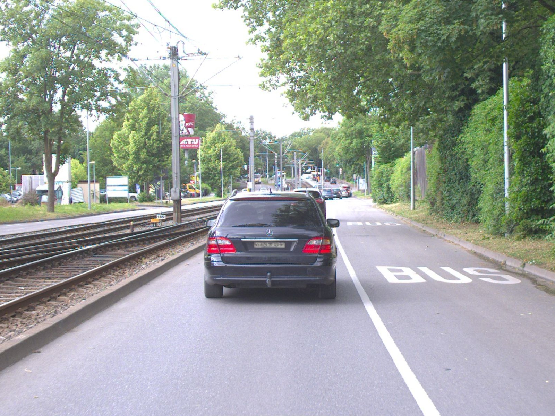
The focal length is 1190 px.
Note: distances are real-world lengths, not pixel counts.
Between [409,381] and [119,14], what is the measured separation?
70.1 metres

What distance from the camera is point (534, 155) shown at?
28.8m

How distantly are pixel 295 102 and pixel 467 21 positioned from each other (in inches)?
1011

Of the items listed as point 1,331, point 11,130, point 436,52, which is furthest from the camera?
point 11,130

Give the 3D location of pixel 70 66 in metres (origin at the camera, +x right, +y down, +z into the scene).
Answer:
(-12.49, -8.51, 71.91)

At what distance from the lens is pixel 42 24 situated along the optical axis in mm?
73698

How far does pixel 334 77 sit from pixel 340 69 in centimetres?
33

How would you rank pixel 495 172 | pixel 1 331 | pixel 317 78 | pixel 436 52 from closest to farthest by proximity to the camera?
pixel 1 331
pixel 436 52
pixel 495 172
pixel 317 78

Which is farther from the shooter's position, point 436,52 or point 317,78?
point 317,78

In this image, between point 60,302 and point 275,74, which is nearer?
point 60,302

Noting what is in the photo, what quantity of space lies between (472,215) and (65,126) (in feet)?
122

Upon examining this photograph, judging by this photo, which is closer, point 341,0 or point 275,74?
point 341,0

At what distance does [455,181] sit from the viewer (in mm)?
45823

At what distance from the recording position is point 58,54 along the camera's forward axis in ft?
232

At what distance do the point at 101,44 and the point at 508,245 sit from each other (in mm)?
49067

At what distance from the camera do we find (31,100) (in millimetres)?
74475

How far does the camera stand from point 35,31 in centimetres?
7368

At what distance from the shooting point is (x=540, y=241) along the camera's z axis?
1106 inches

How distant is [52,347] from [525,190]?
64.5ft

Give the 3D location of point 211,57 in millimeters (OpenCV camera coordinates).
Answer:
(-2903, -6545, 52055)

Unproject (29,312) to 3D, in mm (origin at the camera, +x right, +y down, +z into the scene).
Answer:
(-2860, 1195, 13723)

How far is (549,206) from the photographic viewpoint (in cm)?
2834

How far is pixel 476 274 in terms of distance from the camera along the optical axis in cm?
2107
